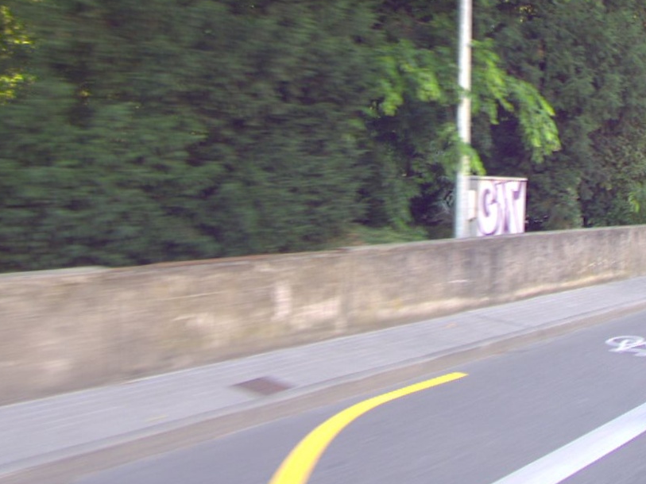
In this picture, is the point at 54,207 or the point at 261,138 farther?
the point at 261,138

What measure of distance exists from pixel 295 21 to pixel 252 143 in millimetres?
1569

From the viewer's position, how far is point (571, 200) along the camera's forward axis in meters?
12.8

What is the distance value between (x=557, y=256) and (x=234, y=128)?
185 inches

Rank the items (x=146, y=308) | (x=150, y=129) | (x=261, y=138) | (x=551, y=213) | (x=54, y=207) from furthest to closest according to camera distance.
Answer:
(x=551, y=213) > (x=261, y=138) > (x=150, y=129) > (x=54, y=207) > (x=146, y=308)

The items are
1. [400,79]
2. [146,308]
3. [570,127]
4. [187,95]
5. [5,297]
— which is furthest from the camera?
[570,127]

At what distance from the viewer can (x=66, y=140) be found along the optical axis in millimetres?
8111

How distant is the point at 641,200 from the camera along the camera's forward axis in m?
13.3

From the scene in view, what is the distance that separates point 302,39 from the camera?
8249mm

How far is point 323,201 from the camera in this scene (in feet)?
30.6

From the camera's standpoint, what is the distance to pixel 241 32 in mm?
7784

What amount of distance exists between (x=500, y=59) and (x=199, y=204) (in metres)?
5.83

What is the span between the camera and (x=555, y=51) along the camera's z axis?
12.0m

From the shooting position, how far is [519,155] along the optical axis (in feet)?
41.3

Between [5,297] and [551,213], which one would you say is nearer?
[5,297]

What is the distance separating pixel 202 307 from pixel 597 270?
7.11m

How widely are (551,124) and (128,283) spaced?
326 inches

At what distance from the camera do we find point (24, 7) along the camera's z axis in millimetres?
6577

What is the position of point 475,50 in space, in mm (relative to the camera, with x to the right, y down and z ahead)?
(1960, -2374, 9997)

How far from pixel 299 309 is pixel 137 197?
1968 millimetres

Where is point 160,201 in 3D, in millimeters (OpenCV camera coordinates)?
(-1667, -398, 8091)

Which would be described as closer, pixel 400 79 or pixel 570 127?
pixel 400 79

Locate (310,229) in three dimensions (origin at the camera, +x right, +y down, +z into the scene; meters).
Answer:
(-0.15, -0.15, 9.26)
